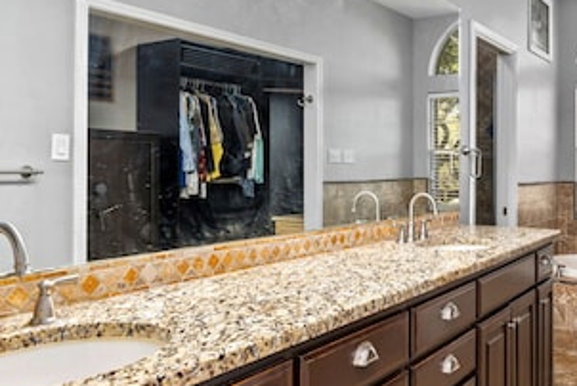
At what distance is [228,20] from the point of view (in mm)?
1957

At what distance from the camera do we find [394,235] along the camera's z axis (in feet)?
9.06

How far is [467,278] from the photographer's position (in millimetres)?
1932

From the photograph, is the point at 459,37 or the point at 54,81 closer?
the point at 54,81

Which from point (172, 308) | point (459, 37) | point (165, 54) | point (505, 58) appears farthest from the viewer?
point (505, 58)

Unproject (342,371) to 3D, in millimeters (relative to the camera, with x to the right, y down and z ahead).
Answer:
(124, 389, 1368)

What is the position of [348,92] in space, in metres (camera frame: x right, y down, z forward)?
(0.25, -0.41, 2.50)

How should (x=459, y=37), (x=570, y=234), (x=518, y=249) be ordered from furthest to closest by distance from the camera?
1. (x=570, y=234)
2. (x=459, y=37)
3. (x=518, y=249)

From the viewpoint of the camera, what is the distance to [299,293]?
1563 mm

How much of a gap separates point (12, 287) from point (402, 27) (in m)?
2.00

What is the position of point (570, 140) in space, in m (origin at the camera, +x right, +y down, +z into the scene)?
(2.39, -0.44, 4.93)

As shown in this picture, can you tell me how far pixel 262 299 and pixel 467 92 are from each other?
2057mm

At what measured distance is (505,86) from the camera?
3989 millimetres

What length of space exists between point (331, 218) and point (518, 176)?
2269 mm

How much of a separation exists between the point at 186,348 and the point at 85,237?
55 cm

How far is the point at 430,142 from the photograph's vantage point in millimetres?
3004

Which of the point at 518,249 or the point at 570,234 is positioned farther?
the point at 570,234

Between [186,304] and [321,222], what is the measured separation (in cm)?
96

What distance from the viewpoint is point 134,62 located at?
167cm

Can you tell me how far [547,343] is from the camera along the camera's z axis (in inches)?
106

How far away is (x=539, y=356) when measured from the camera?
8.56 ft

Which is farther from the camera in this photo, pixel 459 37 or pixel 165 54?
pixel 459 37

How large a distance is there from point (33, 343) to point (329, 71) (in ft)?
4.86
